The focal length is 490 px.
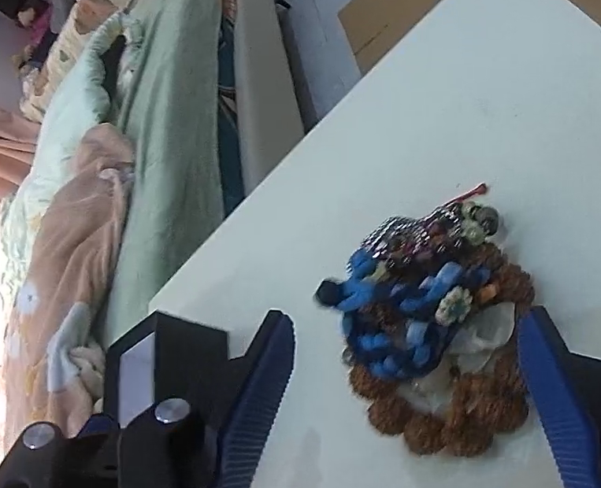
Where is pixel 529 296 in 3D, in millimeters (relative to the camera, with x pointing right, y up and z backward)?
(88, -22, -173)

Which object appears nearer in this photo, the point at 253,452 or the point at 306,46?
the point at 253,452

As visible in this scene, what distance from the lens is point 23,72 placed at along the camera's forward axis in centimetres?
206.6

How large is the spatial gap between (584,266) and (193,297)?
32.3cm

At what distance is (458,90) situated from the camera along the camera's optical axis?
24.3 cm

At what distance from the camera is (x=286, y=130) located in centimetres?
96.3

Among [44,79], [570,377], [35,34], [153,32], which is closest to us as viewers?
[570,377]

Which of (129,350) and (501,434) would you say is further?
(129,350)

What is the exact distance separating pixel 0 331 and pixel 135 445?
152.2cm

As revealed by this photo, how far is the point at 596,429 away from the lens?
0.068 metres

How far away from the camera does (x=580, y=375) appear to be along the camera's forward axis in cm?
8.1

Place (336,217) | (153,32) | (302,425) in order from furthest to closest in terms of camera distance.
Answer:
(153,32) > (336,217) > (302,425)

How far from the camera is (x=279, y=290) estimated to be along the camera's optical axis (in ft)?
1.047

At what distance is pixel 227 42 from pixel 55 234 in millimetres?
628

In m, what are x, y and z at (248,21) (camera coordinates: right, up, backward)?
(-0.158, 0.578, -1.186)

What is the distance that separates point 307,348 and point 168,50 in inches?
30.23

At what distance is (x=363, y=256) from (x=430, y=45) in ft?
0.524

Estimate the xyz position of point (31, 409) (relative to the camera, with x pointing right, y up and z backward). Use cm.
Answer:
(-34.6, -21.1, -51.7)

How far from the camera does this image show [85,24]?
5.399 feet

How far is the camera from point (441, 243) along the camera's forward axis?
0.610ft

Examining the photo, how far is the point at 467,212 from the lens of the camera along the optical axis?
0.687 ft

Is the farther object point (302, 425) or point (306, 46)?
point (306, 46)

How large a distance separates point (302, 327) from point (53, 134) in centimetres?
90.9
